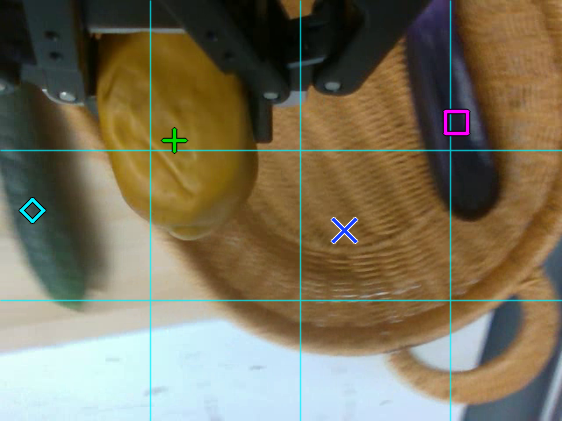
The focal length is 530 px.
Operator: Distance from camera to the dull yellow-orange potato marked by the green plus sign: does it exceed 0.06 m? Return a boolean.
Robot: true
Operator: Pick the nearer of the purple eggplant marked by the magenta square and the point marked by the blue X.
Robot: the purple eggplant marked by the magenta square
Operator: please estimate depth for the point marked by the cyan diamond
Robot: about 0.357 m
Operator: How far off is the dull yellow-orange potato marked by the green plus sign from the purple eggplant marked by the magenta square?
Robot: about 0.239 m
